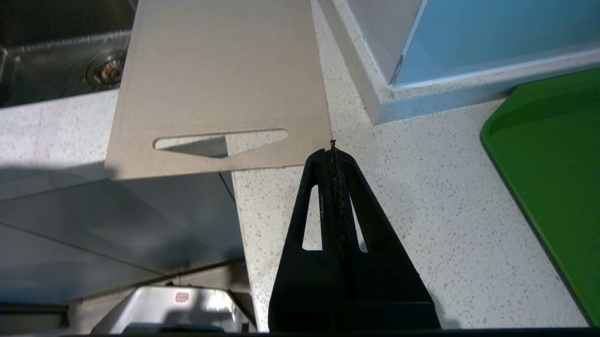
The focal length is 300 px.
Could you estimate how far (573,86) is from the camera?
1.162ft

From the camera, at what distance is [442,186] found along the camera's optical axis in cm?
32.7

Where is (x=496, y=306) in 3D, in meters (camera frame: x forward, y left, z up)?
(0.277, -0.178, -0.125)

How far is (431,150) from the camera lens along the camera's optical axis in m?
0.345

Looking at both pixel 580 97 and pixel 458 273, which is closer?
pixel 458 273

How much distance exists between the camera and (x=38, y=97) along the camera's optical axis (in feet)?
2.124

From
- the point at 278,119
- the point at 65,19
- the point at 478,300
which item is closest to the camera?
the point at 478,300

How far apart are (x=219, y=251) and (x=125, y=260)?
234 millimetres

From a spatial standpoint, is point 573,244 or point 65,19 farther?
point 65,19

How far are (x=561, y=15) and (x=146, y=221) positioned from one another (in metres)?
0.638

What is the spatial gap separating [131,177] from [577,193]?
0.479 m

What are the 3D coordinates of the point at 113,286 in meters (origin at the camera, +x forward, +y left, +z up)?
(0.957, 0.596, -0.367)

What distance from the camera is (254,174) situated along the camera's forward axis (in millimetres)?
331

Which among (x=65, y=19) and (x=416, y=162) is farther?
(x=65, y=19)

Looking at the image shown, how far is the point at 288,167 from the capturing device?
33.3 cm

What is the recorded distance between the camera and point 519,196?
0.317 meters

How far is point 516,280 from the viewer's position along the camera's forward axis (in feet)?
0.941

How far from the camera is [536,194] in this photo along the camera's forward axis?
32.3 cm

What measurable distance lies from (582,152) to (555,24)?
0.494 feet

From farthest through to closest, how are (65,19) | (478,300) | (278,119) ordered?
(65,19) > (278,119) > (478,300)

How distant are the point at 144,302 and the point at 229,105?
748 mm

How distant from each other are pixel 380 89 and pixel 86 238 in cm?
57.6

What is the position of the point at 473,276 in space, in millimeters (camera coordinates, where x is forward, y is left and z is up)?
(288, -163, -101)
